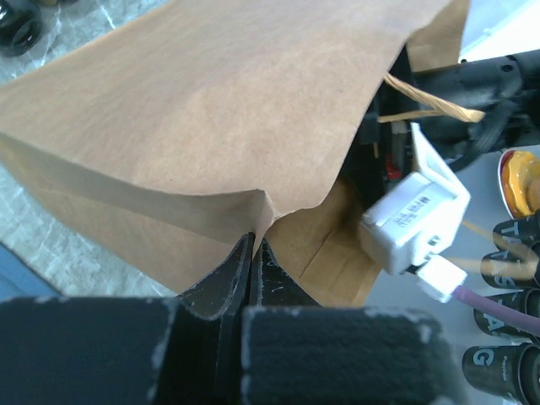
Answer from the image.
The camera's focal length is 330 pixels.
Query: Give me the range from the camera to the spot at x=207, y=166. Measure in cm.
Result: 15.3 centimeters
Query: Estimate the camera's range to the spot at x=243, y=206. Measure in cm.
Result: 14.1 centimeters
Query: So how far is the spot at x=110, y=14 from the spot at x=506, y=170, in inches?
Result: 30.9 inches
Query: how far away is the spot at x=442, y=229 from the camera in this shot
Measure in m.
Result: 0.156 meters
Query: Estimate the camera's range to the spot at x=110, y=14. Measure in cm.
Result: 42.2 centimeters
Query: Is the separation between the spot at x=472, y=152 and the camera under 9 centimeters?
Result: No
